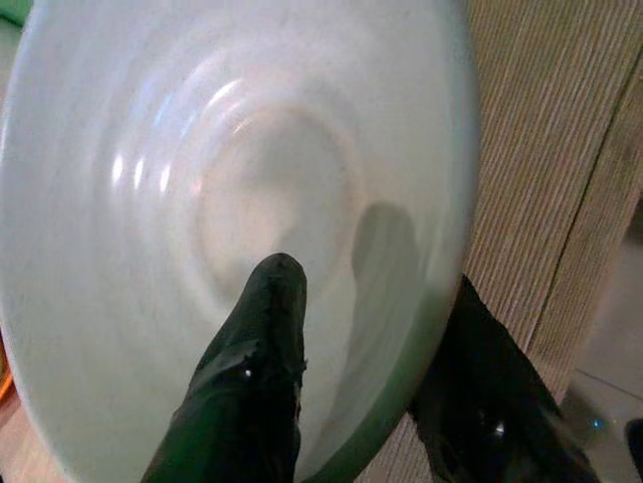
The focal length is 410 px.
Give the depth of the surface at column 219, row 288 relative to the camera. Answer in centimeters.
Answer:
Approximately 14.6 centimeters.
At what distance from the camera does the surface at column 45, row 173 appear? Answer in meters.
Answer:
About 0.150 meters.
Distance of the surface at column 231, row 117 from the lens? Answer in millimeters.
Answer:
About 146 millimeters from the camera.
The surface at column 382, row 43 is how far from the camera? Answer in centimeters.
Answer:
Roughly 9.8 centimeters.
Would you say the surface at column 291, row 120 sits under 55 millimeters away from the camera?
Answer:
No
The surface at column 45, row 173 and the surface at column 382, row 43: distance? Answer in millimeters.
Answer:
That's roughly 129 millimeters.
